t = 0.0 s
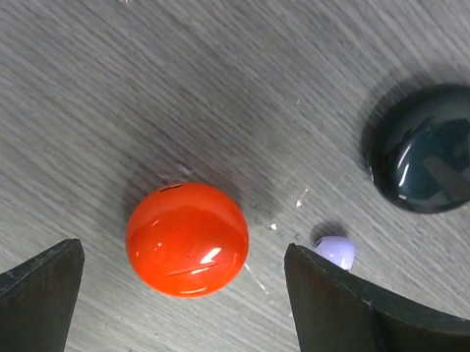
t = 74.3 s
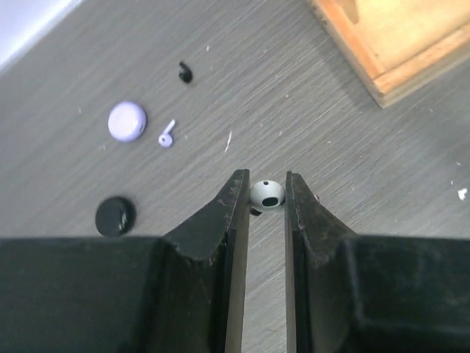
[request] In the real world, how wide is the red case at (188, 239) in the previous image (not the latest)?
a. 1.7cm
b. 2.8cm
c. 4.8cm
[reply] c
